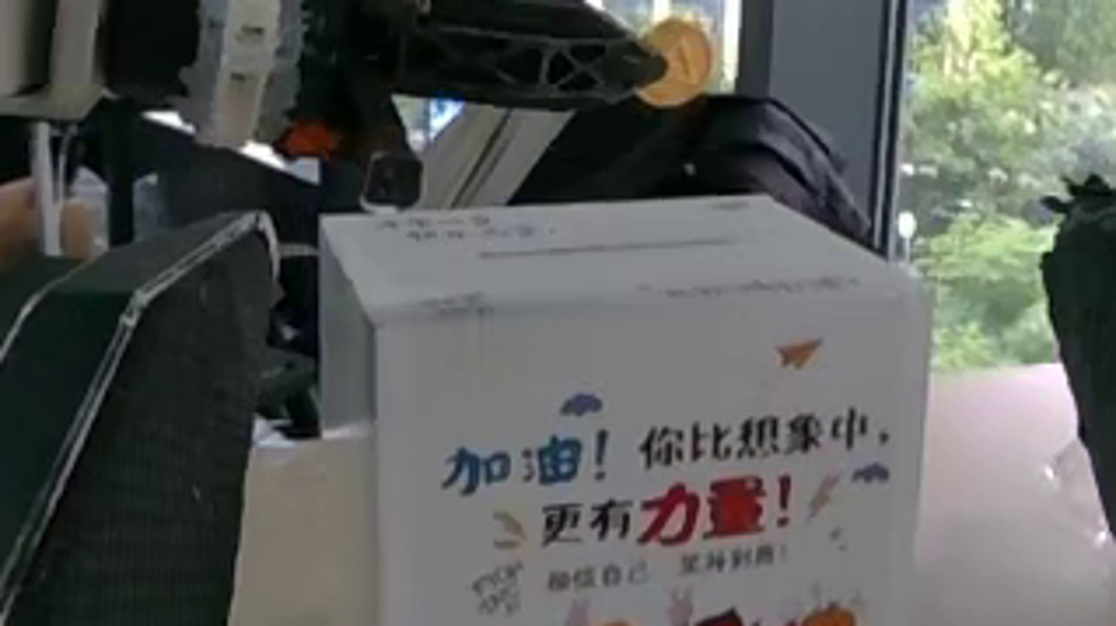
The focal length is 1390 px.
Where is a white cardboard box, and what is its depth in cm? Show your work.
Location: (645, 410)
Edge pixels: (377, 515), (919, 486)
Size in the image = √((919 - 377)² + (515 - 486)²) = 543 px
Actual size ≈ 16.0 cm
Distance = focal length × actual size / size in the image = 1390 × 16.0 / 543 = 41.0 cm
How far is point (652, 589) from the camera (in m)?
0.389
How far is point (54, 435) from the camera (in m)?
0.067
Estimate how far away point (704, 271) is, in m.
0.414
